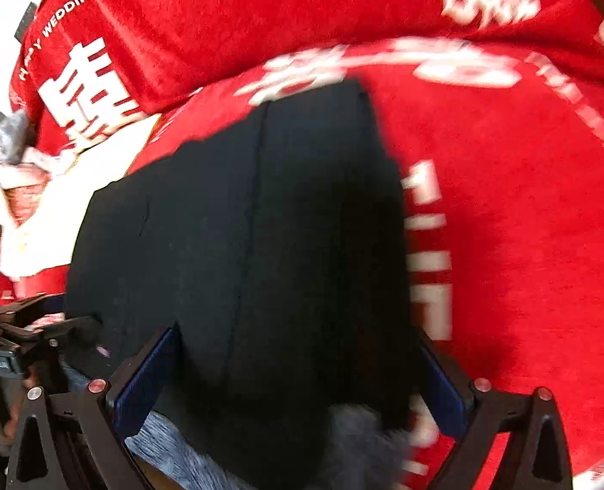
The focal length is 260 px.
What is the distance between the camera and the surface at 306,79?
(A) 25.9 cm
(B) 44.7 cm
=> A
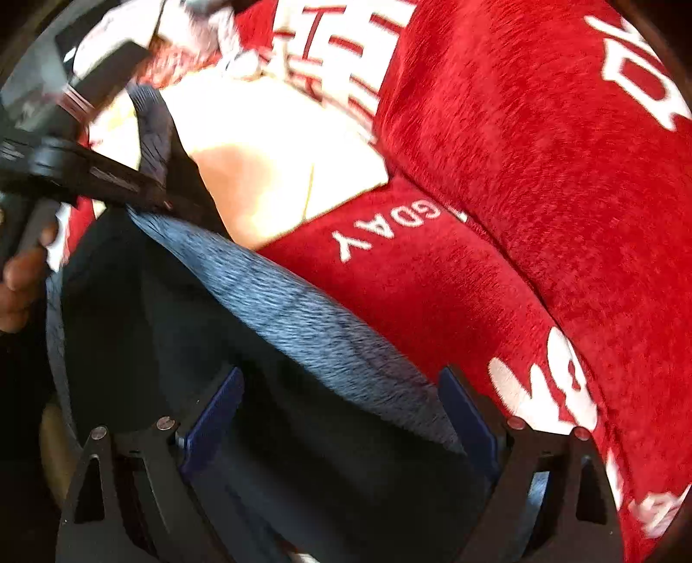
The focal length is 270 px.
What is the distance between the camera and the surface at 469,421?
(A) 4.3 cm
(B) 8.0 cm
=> B
